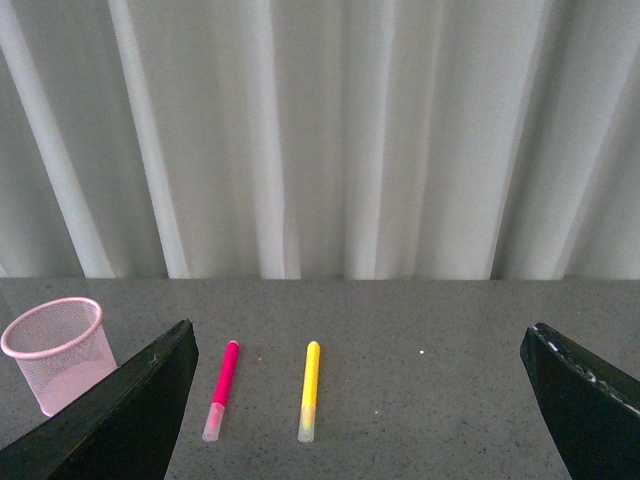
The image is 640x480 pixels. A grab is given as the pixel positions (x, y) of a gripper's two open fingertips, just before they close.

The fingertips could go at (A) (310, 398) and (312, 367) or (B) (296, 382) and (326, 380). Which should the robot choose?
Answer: B

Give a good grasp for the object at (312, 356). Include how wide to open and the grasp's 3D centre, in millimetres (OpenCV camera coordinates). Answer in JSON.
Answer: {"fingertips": [[295, 382], [326, 383]], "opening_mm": 35, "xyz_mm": [-10, 159, 456]}

